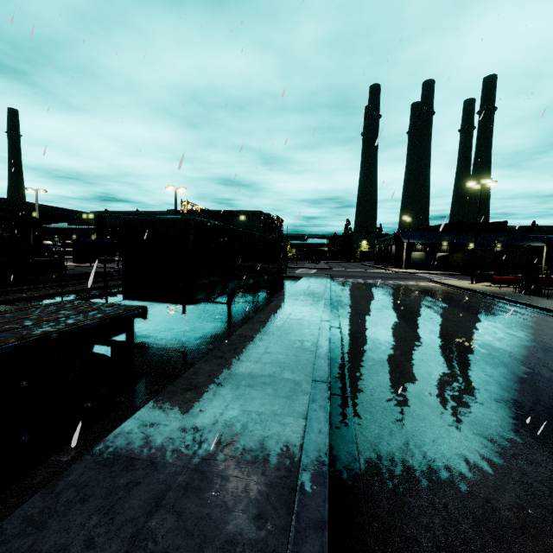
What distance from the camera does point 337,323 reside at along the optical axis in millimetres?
10734

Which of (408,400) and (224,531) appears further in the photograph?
(408,400)

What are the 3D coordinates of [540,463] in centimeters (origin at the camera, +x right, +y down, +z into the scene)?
(357, 253, 374)

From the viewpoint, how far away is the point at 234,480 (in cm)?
297

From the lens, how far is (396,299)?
1783 cm

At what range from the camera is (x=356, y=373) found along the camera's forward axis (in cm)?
640

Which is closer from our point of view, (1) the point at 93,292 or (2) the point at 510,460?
(2) the point at 510,460

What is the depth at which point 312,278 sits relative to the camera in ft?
91.7

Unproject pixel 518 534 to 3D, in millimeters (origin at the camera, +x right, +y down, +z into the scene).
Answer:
(2412, 2576, 2762)

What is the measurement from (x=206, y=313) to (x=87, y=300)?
206 inches

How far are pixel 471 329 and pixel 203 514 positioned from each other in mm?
11634

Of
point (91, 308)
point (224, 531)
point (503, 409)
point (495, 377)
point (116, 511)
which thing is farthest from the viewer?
point (495, 377)

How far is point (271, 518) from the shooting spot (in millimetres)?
2561

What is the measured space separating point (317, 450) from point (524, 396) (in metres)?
5.02

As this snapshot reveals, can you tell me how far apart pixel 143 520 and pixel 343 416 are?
122 inches

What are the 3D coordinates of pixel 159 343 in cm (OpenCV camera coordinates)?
(-364, 208, 860)

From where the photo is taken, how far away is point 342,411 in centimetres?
470

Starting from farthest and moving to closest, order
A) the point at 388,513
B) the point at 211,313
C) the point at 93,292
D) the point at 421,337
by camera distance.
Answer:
the point at 93,292
the point at 211,313
the point at 421,337
the point at 388,513

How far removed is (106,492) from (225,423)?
153 cm

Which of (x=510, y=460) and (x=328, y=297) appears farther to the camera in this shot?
(x=328, y=297)

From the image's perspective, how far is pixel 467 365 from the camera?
7.14 meters

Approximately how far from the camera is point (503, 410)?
5.02 m

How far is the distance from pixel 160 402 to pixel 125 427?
0.68 metres
